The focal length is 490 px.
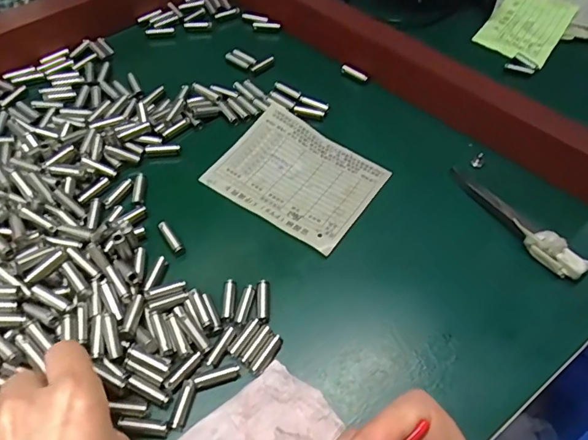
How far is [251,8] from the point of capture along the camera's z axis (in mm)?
455

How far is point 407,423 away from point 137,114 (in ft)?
0.96

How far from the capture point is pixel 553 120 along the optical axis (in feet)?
1.07

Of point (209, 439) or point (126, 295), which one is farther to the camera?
point (126, 295)

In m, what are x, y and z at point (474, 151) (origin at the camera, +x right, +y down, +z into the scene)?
(0.134, -0.051, 0.362)

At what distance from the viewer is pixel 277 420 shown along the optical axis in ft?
0.83

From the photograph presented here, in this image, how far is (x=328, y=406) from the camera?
0.844 feet

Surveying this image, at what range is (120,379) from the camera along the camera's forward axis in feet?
0.84

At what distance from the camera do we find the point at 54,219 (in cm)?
30.8

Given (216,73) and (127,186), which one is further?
(216,73)

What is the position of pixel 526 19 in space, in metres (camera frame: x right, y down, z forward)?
(0.217, -0.187, 0.456)

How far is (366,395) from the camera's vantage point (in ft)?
0.87

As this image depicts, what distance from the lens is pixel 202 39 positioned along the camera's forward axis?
0.44 meters

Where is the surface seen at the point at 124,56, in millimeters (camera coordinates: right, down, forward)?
(-145, -140, 420)

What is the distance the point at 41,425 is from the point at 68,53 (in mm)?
331

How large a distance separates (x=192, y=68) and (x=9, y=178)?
0.17 meters

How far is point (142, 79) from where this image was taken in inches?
15.86

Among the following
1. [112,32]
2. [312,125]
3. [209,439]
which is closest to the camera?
[209,439]

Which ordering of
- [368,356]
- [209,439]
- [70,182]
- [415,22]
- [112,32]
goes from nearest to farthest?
1. [209,439]
2. [368,356]
3. [70,182]
4. [112,32]
5. [415,22]

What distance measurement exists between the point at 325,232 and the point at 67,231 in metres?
0.16

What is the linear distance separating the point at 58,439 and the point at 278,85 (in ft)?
0.98

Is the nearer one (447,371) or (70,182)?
(447,371)

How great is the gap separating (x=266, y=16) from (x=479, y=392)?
0.35 m
